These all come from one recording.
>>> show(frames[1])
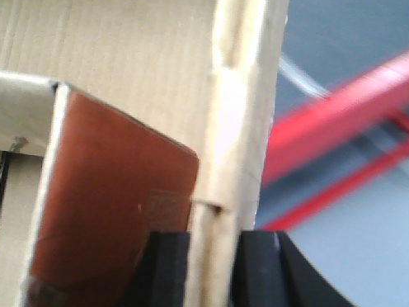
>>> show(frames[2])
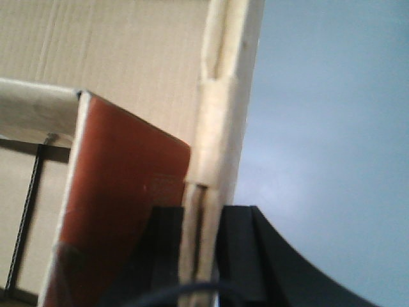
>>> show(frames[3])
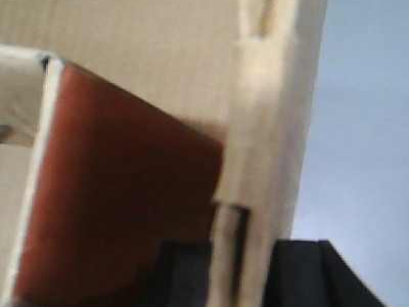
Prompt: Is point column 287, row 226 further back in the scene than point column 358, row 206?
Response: Nope.

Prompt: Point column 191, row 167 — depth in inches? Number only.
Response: 8.1

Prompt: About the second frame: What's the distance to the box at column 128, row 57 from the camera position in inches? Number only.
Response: 11.2

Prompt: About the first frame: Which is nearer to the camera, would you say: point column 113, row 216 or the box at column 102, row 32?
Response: point column 113, row 216

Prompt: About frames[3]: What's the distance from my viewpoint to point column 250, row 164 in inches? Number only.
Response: 3.6

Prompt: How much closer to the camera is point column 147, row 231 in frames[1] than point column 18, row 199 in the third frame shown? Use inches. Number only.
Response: 5.1

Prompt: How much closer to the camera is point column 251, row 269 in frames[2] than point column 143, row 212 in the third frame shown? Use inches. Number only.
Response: 3.6

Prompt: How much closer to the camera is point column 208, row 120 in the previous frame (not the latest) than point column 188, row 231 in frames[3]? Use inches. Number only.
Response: 4.8

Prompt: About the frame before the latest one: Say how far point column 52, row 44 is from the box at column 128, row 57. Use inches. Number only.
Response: 3.1

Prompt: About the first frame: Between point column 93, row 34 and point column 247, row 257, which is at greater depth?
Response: point column 93, row 34

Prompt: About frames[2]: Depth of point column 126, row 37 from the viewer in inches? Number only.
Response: 11.4

